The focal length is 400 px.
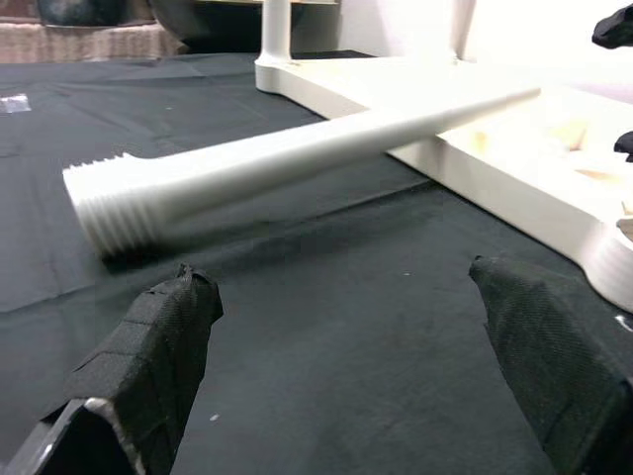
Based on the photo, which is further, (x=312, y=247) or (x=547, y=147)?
(x=547, y=147)

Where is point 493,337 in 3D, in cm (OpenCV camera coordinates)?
(3.9, 2.3, 9.4)

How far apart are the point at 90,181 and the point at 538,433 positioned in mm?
225

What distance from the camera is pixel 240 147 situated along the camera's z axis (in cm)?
25.0

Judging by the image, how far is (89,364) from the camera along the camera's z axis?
62 mm

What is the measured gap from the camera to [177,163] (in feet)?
0.760

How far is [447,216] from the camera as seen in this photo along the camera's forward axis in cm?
28.9

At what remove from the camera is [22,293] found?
0.186 m

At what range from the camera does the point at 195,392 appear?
0.287ft

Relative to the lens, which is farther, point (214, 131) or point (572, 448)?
point (214, 131)

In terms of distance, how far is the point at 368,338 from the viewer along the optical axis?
18.2cm

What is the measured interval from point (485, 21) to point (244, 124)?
0.500m

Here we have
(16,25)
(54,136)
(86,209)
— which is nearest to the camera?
(86,209)

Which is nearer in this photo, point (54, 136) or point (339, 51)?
point (54, 136)

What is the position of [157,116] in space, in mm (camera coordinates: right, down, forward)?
(-172, -125, 415)

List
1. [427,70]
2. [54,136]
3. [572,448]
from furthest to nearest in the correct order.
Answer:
[427,70] > [54,136] > [572,448]

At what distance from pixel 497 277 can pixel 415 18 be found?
81.0 cm

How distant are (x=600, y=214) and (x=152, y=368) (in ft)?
0.889

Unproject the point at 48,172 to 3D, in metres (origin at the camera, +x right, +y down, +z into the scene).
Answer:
(-0.200, -0.047, 0.290)

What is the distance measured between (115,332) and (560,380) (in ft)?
0.255

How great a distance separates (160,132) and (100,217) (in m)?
0.195

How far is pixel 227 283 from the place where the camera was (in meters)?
0.205

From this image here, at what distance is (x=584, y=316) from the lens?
7.0 centimetres
